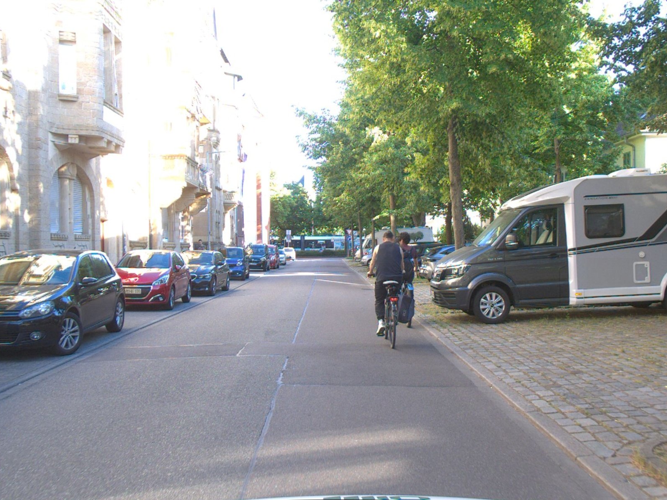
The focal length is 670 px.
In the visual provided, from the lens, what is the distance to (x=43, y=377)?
28.3ft

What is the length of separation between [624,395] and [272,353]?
4807mm

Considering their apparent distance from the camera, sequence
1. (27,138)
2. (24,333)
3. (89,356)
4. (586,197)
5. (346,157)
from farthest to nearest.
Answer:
1. (346,157)
2. (27,138)
3. (586,197)
4. (89,356)
5. (24,333)

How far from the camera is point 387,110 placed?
50.1 ft

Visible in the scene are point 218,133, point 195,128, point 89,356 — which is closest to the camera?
point 89,356

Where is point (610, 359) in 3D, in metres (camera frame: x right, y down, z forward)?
(3.63, 1.37, 8.78)

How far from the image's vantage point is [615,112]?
24.1 meters

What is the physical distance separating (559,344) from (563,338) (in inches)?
22.6

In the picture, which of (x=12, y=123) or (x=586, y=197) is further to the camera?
(x=12, y=123)

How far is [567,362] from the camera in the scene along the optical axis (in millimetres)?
8586

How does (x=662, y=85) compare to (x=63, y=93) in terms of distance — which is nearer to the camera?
(x=662, y=85)

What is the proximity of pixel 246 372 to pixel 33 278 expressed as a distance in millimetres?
5215

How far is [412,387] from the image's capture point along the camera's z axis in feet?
24.5

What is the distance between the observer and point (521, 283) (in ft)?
41.9

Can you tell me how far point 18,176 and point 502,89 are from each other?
11886 mm

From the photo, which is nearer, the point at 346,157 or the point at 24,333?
the point at 24,333

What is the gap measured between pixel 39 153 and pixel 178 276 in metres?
4.65

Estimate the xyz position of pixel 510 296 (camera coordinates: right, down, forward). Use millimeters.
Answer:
(3372, 841, 12780)

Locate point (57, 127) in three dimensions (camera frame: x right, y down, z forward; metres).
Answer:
(-7.45, -3.15, 18.22)

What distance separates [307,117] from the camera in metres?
28.3

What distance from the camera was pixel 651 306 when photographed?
14508 millimetres

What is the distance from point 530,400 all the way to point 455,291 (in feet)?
20.5

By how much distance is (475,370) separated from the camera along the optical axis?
8.60m
